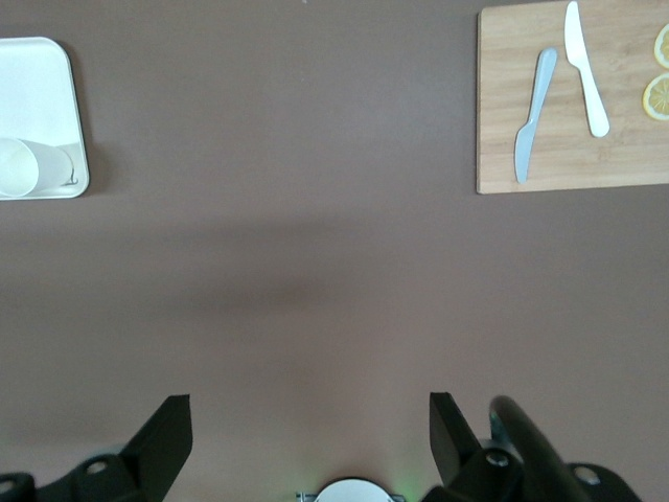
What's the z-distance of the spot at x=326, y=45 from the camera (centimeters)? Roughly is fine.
about 55cm
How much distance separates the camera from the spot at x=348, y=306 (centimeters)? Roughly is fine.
about 63cm
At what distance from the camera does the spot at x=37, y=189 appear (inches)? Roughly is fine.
about 21in
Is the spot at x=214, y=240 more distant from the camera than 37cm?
yep
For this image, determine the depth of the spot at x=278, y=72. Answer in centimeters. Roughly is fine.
about 56cm
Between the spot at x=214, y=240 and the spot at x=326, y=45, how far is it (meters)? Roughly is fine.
about 0.32m
